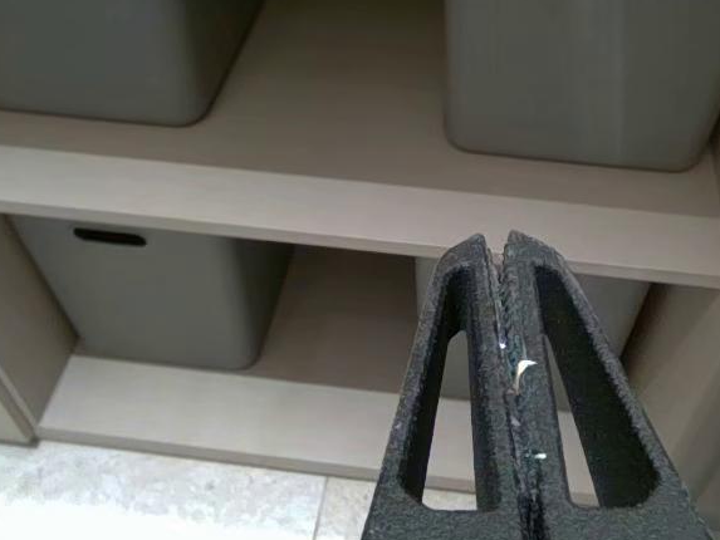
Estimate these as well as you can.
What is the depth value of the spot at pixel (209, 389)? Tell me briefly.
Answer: Along the camera's viewing axis, the spot at pixel (209, 389) is 41.7 in out.
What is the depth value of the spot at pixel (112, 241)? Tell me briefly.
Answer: Along the camera's viewing axis, the spot at pixel (112, 241) is 34.9 in out.
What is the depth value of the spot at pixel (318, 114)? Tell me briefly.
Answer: Along the camera's viewing axis, the spot at pixel (318, 114) is 30.8 in out.
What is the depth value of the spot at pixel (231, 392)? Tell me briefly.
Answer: Along the camera's viewing axis, the spot at pixel (231, 392) is 41.6 in out.
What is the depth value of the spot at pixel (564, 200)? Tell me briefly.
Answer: Along the camera's viewing axis, the spot at pixel (564, 200) is 27.7 in out.
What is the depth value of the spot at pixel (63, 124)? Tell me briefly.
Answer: Along the camera's viewing axis, the spot at pixel (63, 124) is 30.4 in out.
